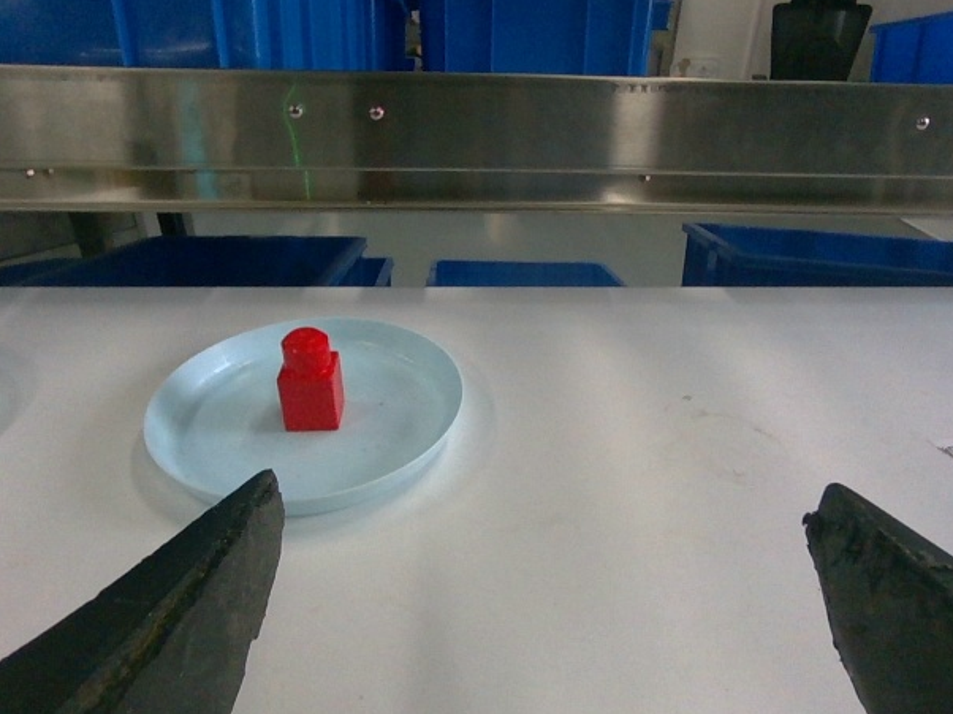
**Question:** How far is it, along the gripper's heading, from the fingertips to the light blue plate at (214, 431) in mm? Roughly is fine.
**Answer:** 218 millimeters

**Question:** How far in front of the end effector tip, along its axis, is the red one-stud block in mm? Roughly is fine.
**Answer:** 221 millimeters

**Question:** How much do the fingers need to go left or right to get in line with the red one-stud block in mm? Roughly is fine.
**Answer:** Left: 115 millimeters

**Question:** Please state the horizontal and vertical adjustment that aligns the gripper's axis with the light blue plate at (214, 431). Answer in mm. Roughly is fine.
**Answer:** Left: 176 millimeters and down: 156 millimeters

